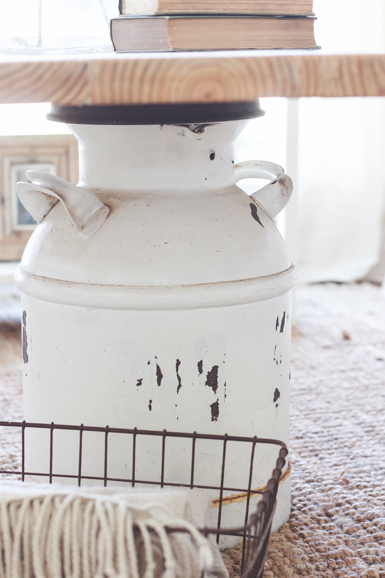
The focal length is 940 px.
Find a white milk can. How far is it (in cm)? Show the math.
Location: (160, 301)
Edge pixels: (139, 125), (223, 523)
Size in the image = sqrt((223 - 139)^2 + (523 - 125)^2) = 407 px
Actual size: about 50.3 cm
Depth = focal length * actual size / size in the image = 940 * 50.3 / 407 = 116.2 cm
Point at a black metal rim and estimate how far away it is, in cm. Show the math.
Location: (158, 113)
Edge pixels: (47, 116), (263, 111)
Size in the image = sqrt((263 - 47)^2 + (116 - 111)^2) = 216 px
Actual size: about 26.0 cm
Depth = focal length * actual size / size in the image = 940 * 26.0 / 216 = 113.1 cm
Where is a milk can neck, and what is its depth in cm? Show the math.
Location: (156, 157)
Edge pixels: (80, 159), (232, 155)
Size in the image = sqrt((232 - 80)^2 + (159 - 155)^2) = 152 px
Actual size: about 19.2 cm
Depth = focal length * actual size / size in the image = 940 * 19.2 / 152 = 118.7 cm
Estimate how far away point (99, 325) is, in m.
1.13
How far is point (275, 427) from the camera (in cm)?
122.1
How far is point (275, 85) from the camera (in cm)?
88.2
